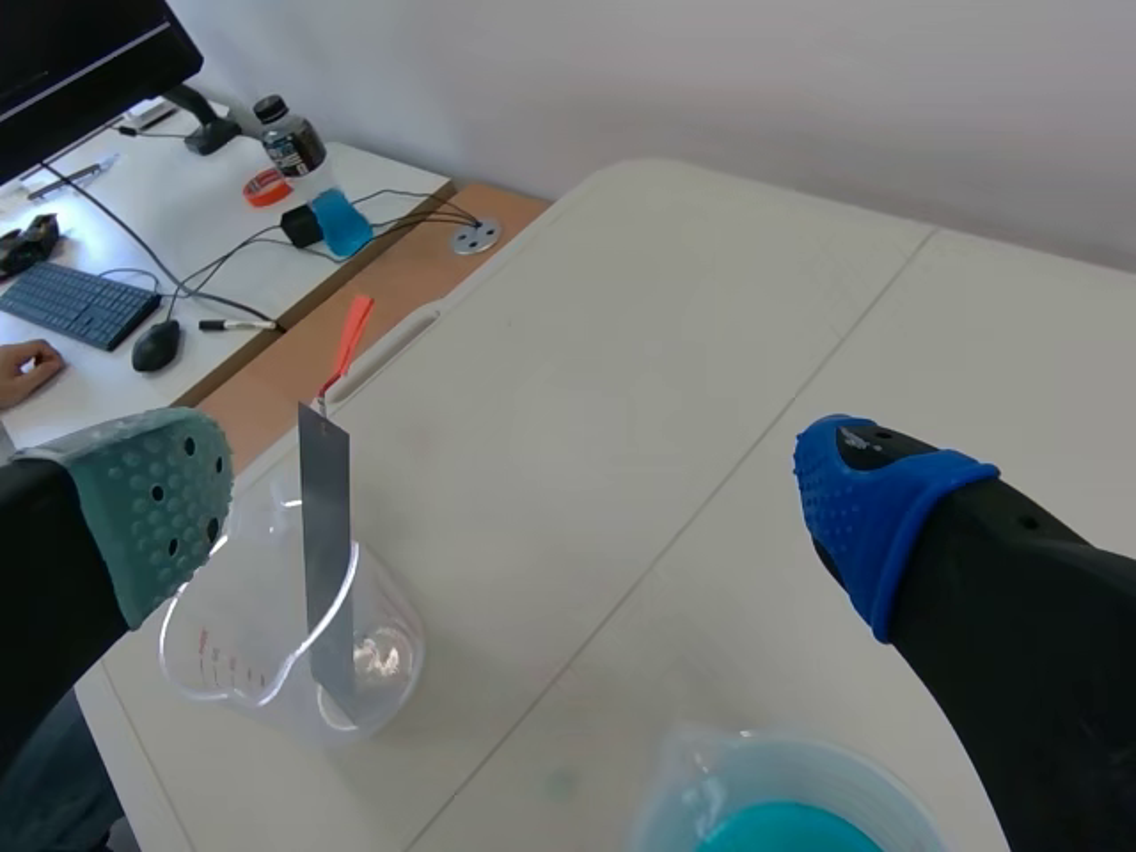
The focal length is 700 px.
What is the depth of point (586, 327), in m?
0.468
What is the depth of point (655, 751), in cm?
29.6
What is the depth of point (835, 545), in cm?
10.5
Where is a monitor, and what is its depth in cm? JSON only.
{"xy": [80, 61], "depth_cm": 109.1}
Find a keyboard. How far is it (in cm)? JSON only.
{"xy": [93, 309], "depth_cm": 108.7}
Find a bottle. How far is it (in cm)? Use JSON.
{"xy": [297, 151], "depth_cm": 88.7}
